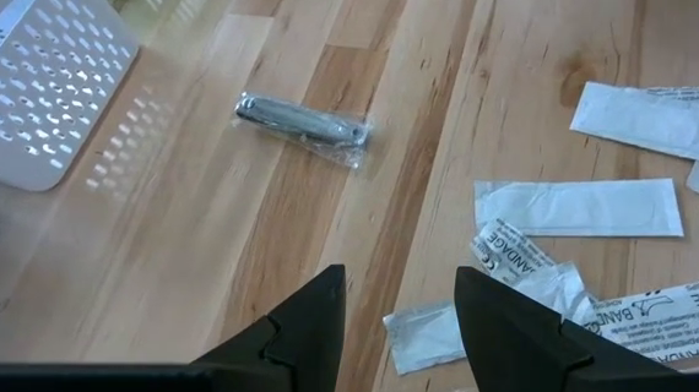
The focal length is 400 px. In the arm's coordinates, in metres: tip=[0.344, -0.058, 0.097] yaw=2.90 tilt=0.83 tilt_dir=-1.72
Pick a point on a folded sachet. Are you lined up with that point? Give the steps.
Folded sachet: at (432, 335)
Where the gripper would land, going straight down: (408, 343)
Gap right in the image ≈ 0.011 m
Gap up in the image ≈ 0.004 m
Image right, in the arm's axes = (cos(yaw), sin(yaw)) = (cos(2.90), sin(2.90)) = (-0.971, 0.239)
Image up, in the arm's axes = (-sin(yaw), cos(yaw)) = (-0.239, -0.971)
Move = gap right × image right + gap up × image up = 0.011 × (-0.971, 0.239) + 0.004 × (-0.239, -0.971) = (-0.012, -0.001) m
Goal = tip + move = (0.344, -0.058) + (-0.012, -0.001) = (0.332, -0.059) m
Length of the move = √((-0.012)² + (-0.001)²) = 0.012 m
Lined up (within 0.02 m)? 0.012 < 0.02, so yes
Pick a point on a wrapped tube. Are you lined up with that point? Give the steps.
Wrapped tube: at (305, 120)
Where the gripper would land, going straight down: (408, 343)
Gap right in the image ≈ -0.050 m
Gap up in the image ≈ 0.120 m
Image right, in the arm's axes = (cos(yaw), sin(yaw)) = (cos(2.90), sin(2.90)) = (-0.971, 0.239)
Image up, in the arm's axes = (-sin(yaw), cos(yaw)) = (-0.239, -0.971)
Move = gap right × image right + gap up × image up = -0.050 × (-0.971, 0.239) + 0.120 × (-0.239, -0.971) = (0.020, -0.128) m
Goal = tip + move = (0.344, -0.058) + (0.020, -0.128) = (0.364, -0.186) m
Length of the move = √(0.020² + (-0.128)²) = 0.130 m
Lined up (within 0.02 m)? 0.130 ≥ 0.02, so no
